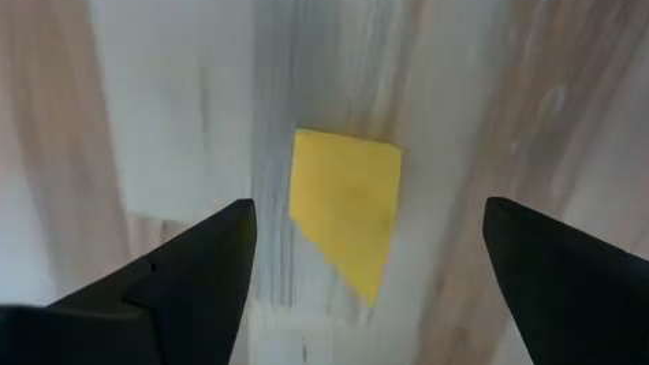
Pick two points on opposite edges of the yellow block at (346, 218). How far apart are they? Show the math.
Physical size ≈ 2.9 cm
Endpoints: (290, 209), (393, 227)
Size in the image = √((393 − 290)² + (227 − 209)²) = 105 px
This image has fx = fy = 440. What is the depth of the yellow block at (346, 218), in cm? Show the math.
Depth = focal length × physical size ÷ size in the image = 440 × 2.9 ÷ 105 = 12.2 cm
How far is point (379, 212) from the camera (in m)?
0.119
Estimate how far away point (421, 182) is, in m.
0.124
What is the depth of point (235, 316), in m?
0.091
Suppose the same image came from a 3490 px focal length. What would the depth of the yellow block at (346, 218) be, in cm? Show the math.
Depth = focal length × physical size ÷ size in the image = 3490 × 2.9 ÷ 105 = 96.4 cm
